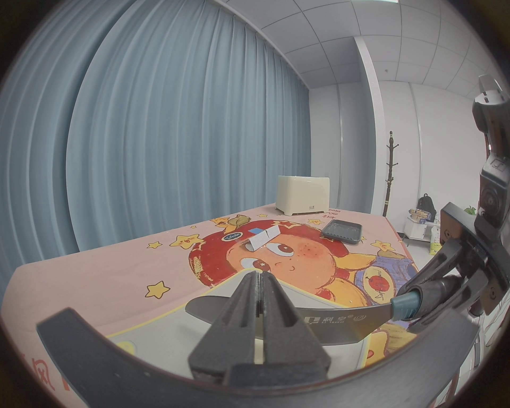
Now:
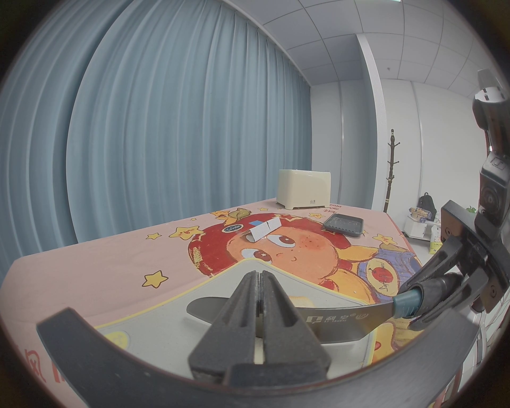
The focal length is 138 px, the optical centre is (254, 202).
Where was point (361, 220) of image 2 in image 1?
[359, 226]
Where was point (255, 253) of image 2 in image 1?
[254, 263]
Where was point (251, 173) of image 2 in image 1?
[250, 178]
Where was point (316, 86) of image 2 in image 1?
[315, 89]
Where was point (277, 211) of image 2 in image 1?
[277, 218]
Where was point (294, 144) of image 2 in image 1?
[293, 148]
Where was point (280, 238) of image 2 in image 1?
[279, 247]
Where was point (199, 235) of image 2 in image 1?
[199, 244]
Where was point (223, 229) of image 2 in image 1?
[223, 238]
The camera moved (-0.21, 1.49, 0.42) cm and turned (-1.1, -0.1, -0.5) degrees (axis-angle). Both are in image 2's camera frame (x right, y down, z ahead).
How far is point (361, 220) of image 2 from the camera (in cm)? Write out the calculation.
Match in image 1: (359, 226)
Lens distortion: too large to triangulate
Depth ≈ 37.8 cm
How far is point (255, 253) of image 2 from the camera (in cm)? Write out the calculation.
Match in image 1: (254, 263)
Lens distortion: small
Without the rotation = (254, 263) rotated by (1.1, 0.1, 0.5) degrees = (254, 260)
Disparity in y = 260 - 253 = 7 px, too small to triangulate
Depth ≈ 24.0 cm
